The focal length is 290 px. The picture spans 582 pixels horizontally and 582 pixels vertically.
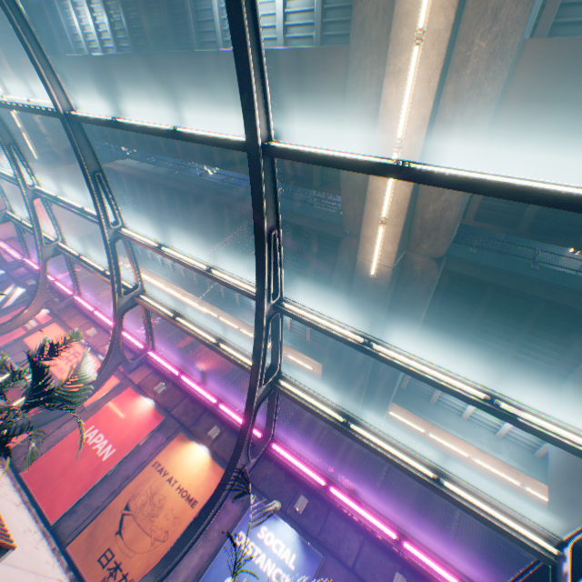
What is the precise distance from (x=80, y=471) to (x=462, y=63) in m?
17.5

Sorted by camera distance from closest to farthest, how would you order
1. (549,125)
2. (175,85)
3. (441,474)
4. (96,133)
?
(441,474), (549,125), (175,85), (96,133)

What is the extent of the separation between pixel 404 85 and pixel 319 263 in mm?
10419

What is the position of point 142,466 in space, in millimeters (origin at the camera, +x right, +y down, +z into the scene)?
(-5477, 6481, 10719)

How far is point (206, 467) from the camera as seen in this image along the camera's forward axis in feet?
34.6

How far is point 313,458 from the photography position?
10859 millimetres

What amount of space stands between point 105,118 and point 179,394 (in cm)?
1057

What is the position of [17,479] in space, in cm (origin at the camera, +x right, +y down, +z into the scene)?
(-971, 670, 1034)

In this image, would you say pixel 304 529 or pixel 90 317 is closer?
pixel 304 529

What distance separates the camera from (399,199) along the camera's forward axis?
9641 millimetres

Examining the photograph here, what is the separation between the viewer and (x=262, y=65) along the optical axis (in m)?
4.32

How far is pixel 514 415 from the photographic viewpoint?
4977mm

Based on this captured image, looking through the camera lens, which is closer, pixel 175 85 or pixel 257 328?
pixel 257 328

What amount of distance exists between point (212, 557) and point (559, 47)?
16545 millimetres

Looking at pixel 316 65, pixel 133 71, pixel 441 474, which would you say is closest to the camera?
pixel 441 474

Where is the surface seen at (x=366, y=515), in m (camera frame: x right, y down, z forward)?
(2.22, 6.63, 8.61)

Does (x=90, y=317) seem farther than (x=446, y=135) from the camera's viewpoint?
Yes

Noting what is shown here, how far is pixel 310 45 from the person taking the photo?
456 inches

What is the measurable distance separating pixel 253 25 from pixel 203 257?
18.7 meters

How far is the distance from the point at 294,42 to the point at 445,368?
51.9ft

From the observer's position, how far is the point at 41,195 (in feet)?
43.7

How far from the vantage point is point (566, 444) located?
4.54 metres

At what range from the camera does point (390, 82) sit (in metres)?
8.11
